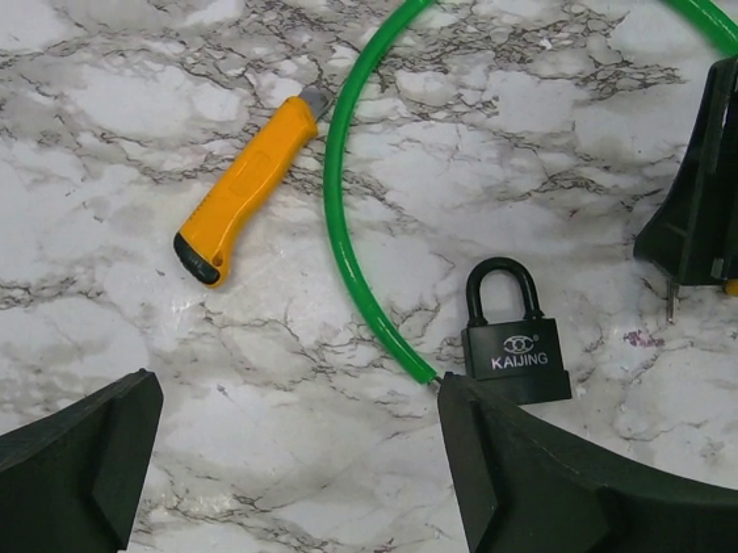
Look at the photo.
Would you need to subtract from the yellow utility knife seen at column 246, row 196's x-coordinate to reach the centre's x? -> no
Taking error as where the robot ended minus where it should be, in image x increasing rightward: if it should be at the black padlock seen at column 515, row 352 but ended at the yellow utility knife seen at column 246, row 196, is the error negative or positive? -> negative
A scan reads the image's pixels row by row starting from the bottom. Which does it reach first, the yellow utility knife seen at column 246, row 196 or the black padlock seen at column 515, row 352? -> the black padlock
